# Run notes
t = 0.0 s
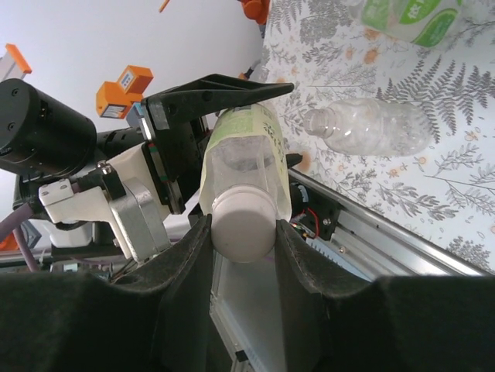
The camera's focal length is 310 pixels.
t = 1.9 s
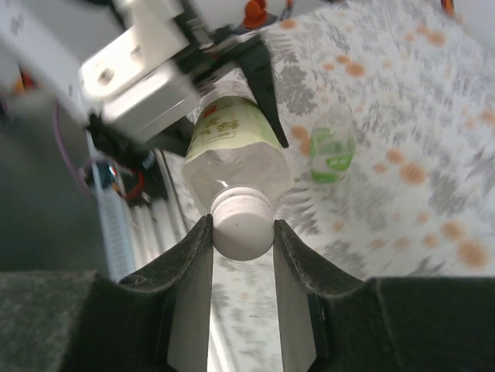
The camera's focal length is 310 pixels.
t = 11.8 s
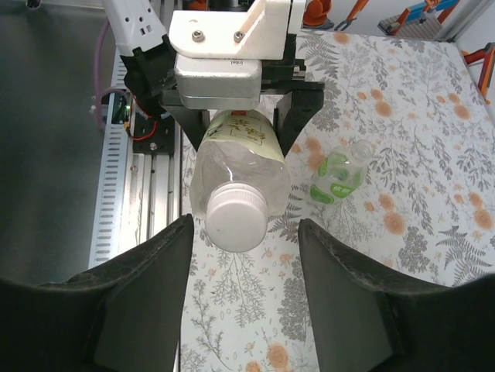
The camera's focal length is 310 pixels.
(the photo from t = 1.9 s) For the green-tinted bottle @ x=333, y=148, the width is 6.2 cm.
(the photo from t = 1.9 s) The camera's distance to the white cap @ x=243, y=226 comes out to 13.8 cm.
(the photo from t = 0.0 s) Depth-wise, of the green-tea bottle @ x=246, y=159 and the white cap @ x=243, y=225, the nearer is the white cap.
